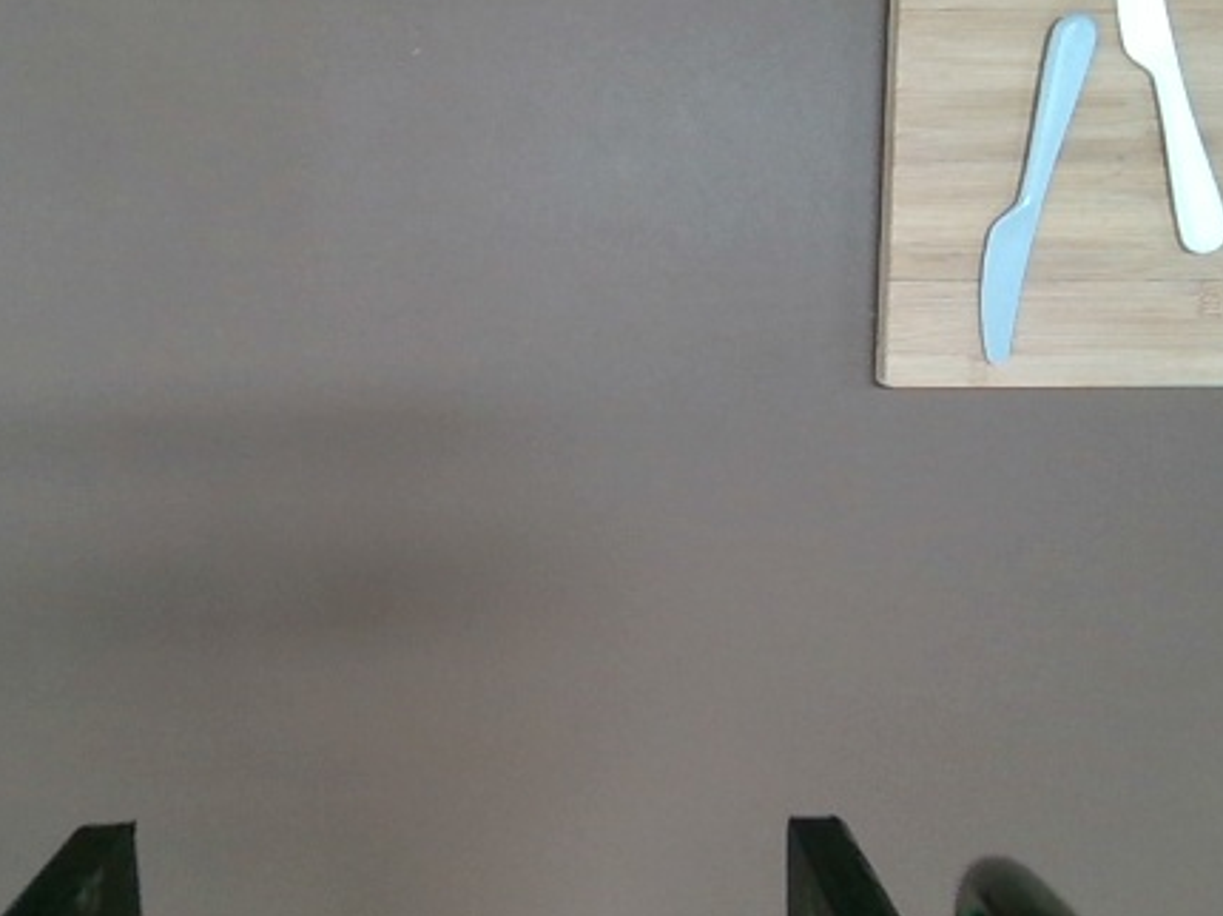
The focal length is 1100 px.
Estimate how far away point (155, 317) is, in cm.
57.7
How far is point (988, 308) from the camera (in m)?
0.562
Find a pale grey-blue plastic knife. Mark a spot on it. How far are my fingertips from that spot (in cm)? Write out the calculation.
Where the fingertips would meet: pixel (462, 837), depth ≈ 16.4 cm
Pale grey-blue plastic knife: pixel (1076, 32), depth ≈ 54.5 cm
Ahead = object depth - fingertip depth = 54.5 - 16.4 = 38.1 cm
Right of the fingertips ≈ 28.1 cm
Down from the fingertips ≈ -26.1 cm
Straight-line distance = sqrt(ahead^2 + right^2 + down^2) = sqrt(38.1^2 + 28.1^2 + (-26.1)^2) = 54.1 cm
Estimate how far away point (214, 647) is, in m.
0.605
